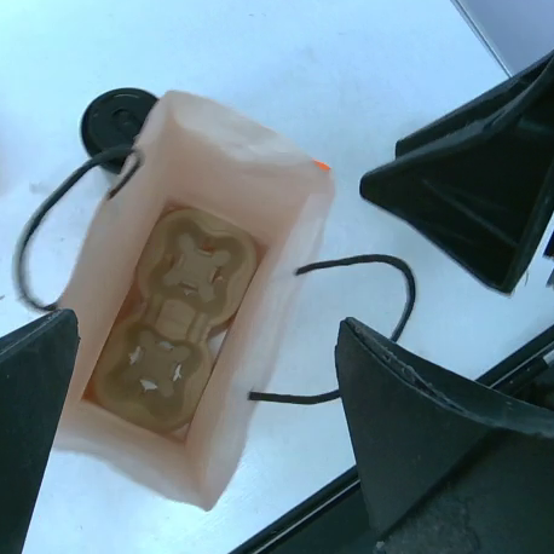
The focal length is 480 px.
**Question:** If the gripper moved sideways into the black lid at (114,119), which side of the gripper, left or right, would lead into the contact, as the camera sees it? Return JSON.
**Answer:** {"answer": "left"}

**Question:** Within the frame, could more equal-width items be lined up side by side to the right of the black lid than to its left? Return JSON.
**Answer:** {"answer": "yes"}

